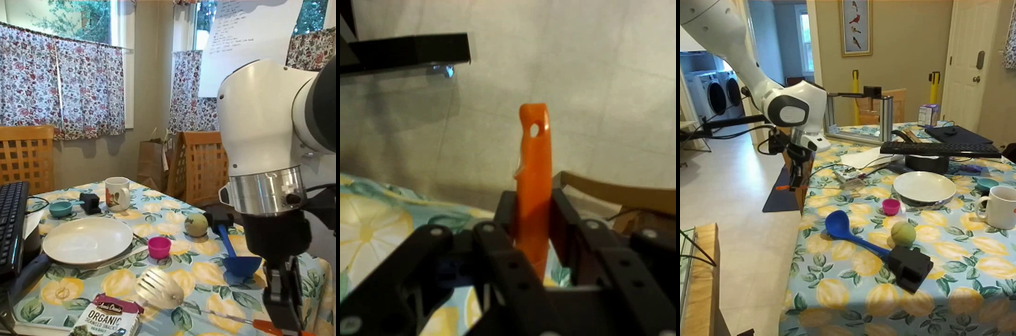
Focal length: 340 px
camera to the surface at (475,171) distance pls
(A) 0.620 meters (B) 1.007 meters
(B) 1.007 meters
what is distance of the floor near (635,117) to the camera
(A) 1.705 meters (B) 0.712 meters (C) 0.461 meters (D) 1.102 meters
(D) 1.102 meters
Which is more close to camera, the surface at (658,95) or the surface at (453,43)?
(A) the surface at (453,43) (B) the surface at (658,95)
(A) the surface at (453,43)
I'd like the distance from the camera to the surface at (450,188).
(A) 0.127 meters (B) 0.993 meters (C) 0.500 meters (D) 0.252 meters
(B) 0.993 meters
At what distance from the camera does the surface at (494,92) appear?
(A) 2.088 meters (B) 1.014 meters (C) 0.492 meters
(B) 1.014 meters
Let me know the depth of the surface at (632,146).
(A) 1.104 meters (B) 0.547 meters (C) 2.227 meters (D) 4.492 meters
(A) 1.104 meters
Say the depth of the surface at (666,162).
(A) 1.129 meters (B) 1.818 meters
(A) 1.129 meters
